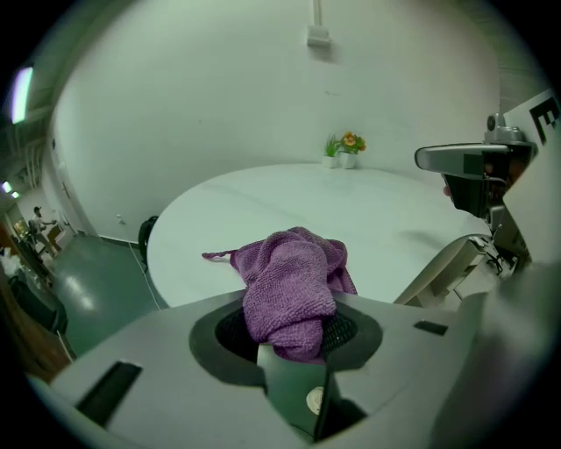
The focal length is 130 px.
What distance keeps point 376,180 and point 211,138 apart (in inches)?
29.03

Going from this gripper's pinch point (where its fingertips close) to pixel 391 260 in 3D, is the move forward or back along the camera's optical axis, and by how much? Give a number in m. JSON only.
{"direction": "forward", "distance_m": 0.035}

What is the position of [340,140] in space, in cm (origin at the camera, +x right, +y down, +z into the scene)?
(23.8, -35.7, 48.1)

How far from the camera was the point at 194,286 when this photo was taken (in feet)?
0.387

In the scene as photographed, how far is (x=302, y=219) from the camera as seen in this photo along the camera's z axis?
218 mm

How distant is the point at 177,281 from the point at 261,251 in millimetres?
112

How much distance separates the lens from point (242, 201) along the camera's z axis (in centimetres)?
26.9

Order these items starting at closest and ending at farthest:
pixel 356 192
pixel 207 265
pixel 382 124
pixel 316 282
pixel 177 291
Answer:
pixel 316 282 → pixel 177 291 → pixel 207 265 → pixel 356 192 → pixel 382 124

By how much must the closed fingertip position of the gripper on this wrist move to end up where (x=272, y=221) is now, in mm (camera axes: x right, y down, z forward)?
(-27, -59, 103)

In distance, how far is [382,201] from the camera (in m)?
0.288

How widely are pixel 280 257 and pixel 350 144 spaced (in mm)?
567

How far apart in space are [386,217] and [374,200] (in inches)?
3.12

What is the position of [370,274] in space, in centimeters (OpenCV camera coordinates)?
(9.9, 5.6, 13.2)

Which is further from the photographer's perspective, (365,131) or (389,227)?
(365,131)

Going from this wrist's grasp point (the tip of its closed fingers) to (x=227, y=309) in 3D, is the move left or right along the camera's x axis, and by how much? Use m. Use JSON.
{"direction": "left", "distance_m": 0.040}

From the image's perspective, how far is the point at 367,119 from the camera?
17.94 inches

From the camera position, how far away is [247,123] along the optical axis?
0.486 meters

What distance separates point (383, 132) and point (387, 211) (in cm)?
54.9

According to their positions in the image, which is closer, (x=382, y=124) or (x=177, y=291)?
(x=177, y=291)

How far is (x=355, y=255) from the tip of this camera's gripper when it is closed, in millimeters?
96

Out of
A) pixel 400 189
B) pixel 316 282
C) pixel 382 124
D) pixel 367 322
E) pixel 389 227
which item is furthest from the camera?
pixel 382 124

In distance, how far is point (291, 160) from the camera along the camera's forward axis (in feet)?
1.910

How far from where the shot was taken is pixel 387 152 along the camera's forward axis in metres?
0.531

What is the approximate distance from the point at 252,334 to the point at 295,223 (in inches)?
6.56

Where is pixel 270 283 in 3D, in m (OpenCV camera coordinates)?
(-0.008, 0.034, 0.073)

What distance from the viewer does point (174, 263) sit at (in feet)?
0.453

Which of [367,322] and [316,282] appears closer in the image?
[367,322]
